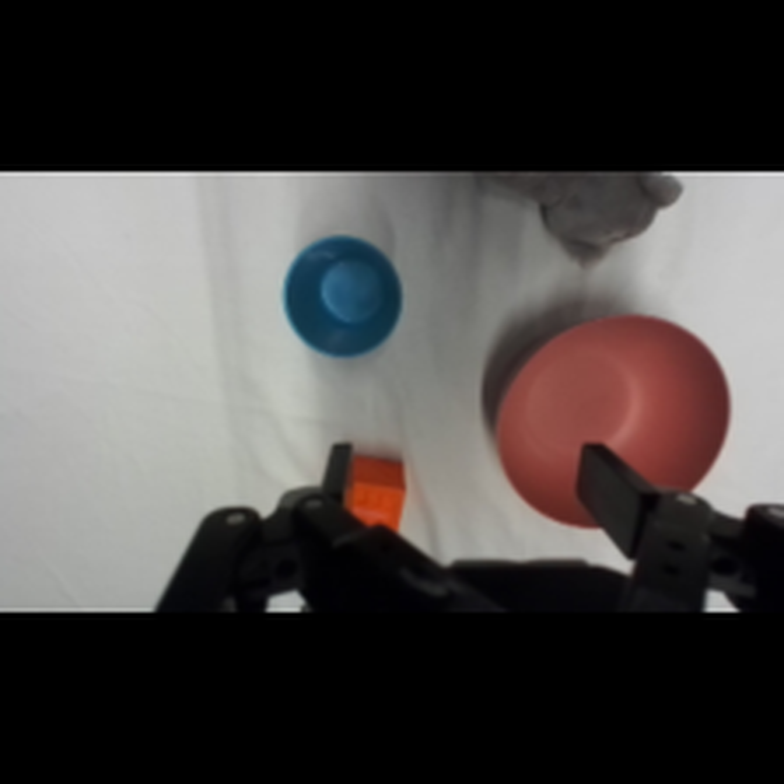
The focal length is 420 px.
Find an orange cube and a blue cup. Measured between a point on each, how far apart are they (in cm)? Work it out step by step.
Orange cube: at (376, 488), depth ≈ 35.2 cm
Blue cup: at (344, 299), depth ≈ 35.3 cm
Offset in the image plane ≈ 16.0 cm
Depth offset = 35.3 − 35.2 = 0.1 cm
Straight-line distance = √(offset in the image plane² + depth offset²) = √(16.0² + 0.1²) = 16.0 cm
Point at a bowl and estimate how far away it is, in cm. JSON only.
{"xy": [645, 390], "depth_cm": 36.5}
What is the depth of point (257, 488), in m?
0.41
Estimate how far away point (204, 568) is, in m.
0.09
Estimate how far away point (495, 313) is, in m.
0.36
